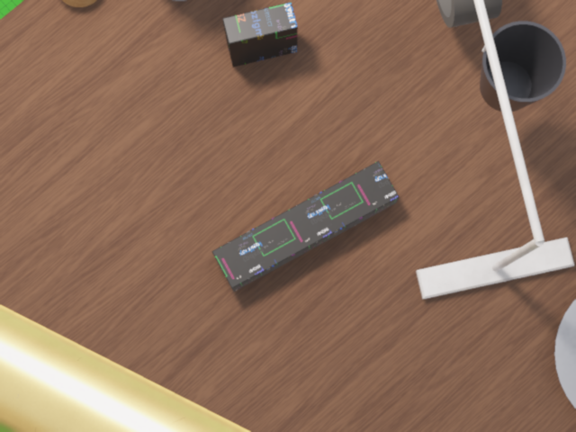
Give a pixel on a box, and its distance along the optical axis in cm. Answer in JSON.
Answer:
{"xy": [261, 34], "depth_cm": 117.2}

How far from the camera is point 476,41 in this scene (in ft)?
4.135

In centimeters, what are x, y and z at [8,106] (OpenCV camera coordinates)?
(-29.7, -11.6, 125.0)

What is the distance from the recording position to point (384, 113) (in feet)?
4.097

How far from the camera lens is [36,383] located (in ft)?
1.890

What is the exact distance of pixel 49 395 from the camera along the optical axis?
22.55 inches

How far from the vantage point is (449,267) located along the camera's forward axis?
47.72 inches

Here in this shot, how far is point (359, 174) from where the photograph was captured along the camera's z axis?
3.928 ft

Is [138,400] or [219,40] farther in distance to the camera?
[219,40]

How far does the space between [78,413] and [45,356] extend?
0.037 metres

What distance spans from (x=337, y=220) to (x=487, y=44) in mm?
258

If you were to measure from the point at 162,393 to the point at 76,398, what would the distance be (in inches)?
1.64

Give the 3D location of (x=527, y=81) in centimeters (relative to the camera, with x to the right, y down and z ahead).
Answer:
(23.1, -13.0, 113.4)

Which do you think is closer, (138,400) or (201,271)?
(138,400)

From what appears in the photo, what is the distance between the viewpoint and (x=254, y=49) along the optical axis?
3.977 ft

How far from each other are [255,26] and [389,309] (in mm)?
320

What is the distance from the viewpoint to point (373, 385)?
120.6cm
